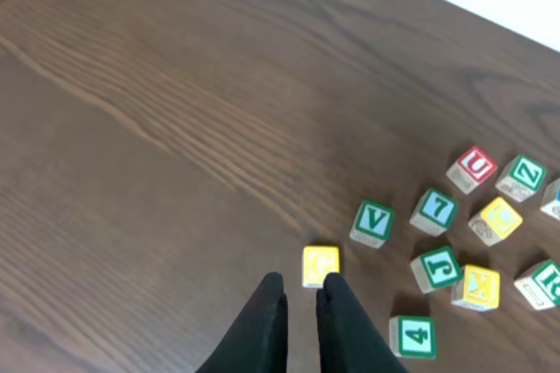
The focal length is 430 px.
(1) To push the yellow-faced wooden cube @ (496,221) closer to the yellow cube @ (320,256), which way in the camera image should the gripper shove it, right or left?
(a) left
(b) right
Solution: a
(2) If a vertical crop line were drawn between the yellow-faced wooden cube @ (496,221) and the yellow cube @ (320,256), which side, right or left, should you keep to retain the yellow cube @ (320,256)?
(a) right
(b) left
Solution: b
